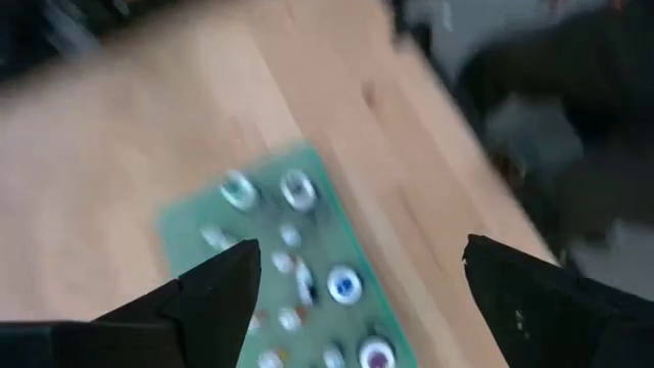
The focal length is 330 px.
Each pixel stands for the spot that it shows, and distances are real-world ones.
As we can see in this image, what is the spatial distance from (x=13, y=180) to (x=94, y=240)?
0.147m

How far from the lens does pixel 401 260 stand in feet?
1.218

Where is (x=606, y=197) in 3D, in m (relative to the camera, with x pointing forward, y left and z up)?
(0.365, -0.309, -0.011)

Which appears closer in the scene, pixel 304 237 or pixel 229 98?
pixel 304 237

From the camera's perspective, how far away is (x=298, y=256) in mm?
382

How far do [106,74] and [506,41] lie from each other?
0.529 m

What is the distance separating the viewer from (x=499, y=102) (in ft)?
1.300

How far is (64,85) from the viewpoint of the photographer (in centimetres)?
45.2

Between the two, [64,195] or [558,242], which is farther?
[64,195]

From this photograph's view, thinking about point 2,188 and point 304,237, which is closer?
point 304,237

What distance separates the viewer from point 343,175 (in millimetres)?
396

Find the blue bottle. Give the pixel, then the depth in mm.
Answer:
(344, 284), 370 mm

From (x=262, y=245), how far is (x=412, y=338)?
19.6 centimetres

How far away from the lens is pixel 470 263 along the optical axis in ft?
0.331

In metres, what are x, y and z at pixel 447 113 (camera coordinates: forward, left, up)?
(0.399, -0.142, 0.089)

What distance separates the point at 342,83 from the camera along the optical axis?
1.373ft

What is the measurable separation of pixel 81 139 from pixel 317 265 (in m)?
0.355

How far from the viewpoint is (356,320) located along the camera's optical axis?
1.191ft
